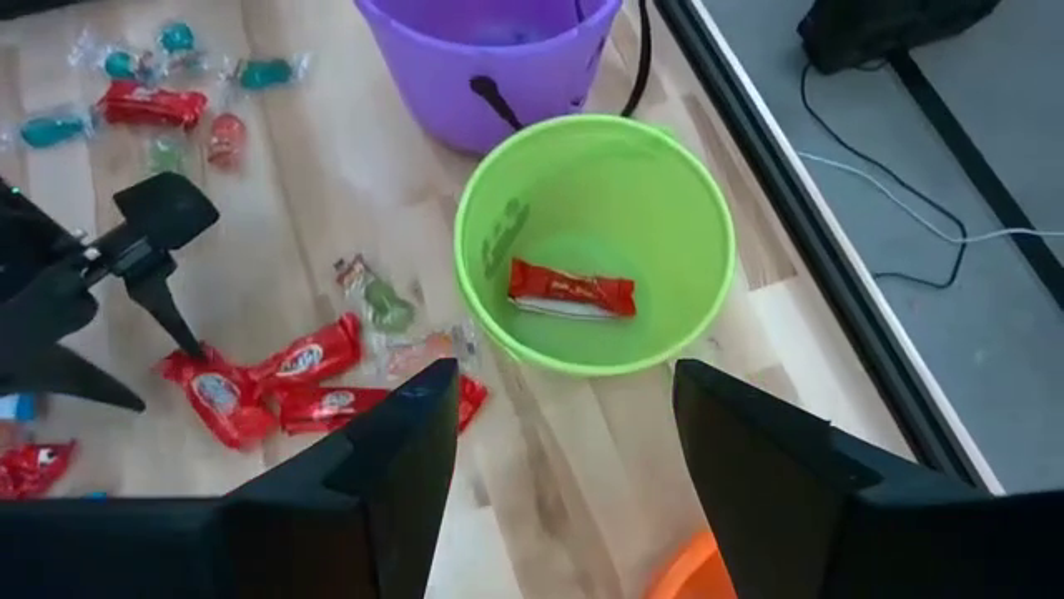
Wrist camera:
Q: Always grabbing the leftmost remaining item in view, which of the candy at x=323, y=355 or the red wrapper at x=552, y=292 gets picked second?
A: the red wrapper
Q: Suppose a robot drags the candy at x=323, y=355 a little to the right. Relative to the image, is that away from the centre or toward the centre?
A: toward the centre
